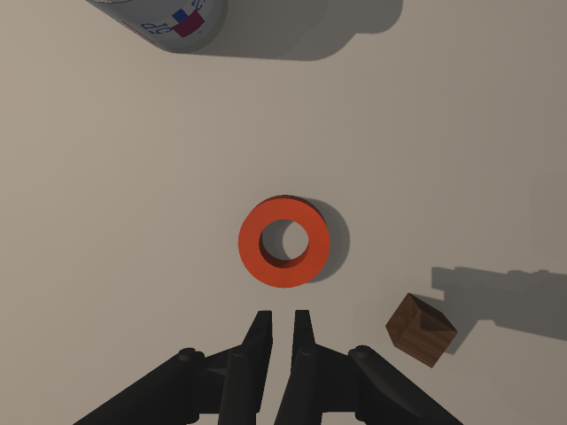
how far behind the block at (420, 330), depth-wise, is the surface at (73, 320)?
4.3 centimetres

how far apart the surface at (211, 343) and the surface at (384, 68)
22.0 centimetres

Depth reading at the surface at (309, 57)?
25.0 centimetres

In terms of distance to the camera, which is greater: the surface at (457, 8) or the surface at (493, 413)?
the surface at (493, 413)

